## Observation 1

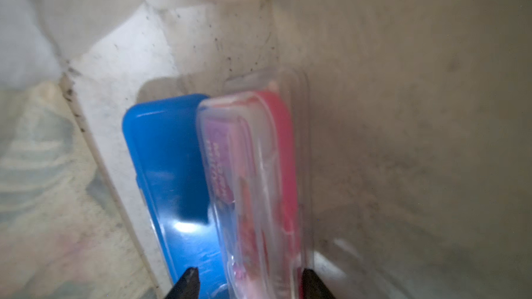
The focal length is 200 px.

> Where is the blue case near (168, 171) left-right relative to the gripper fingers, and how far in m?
left 0.043 metres
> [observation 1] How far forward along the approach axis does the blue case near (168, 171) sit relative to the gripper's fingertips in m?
0.023 metres
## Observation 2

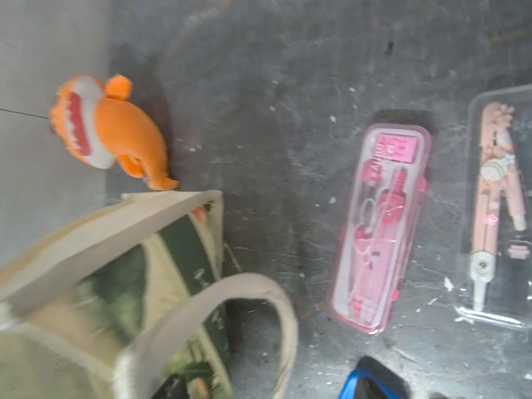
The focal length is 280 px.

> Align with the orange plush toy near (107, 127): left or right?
left
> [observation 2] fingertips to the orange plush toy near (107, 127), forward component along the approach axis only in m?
0.320 metres
